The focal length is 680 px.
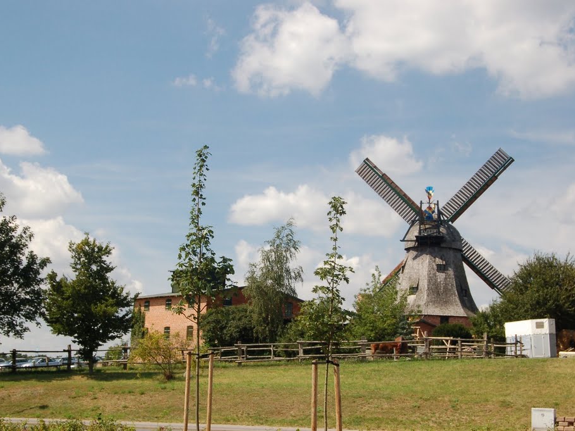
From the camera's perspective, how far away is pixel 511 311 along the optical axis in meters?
47.1

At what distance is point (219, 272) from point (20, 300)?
26884 millimetres

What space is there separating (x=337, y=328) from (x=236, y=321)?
110 ft

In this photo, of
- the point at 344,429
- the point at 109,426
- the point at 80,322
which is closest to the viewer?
the point at 109,426

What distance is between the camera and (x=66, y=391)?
31.1m

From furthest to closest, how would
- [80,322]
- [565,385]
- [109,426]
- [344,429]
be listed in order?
[80,322], [565,385], [344,429], [109,426]

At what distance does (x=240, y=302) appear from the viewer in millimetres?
60255

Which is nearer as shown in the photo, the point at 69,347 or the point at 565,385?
the point at 565,385

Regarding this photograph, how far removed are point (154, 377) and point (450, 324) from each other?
25.3m

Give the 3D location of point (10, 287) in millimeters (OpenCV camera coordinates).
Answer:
(-15853, 4097, 38647)

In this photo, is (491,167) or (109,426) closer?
(109,426)

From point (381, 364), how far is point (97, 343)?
15895 mm

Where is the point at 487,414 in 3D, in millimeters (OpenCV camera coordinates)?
(6818, 6808, 23154)

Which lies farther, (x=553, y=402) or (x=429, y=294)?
(x=429, y=294)

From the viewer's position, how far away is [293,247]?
167 ft

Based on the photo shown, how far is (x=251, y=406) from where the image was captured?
25757 mm

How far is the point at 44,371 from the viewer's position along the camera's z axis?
38.6 metres

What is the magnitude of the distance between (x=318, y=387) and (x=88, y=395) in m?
10.3

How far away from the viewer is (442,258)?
59.6 m

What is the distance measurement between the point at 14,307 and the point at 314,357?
57.1 ft

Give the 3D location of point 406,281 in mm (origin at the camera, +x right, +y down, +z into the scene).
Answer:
(10652, 5968, 60821)

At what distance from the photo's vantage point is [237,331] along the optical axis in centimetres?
4948

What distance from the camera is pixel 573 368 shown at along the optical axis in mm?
29331
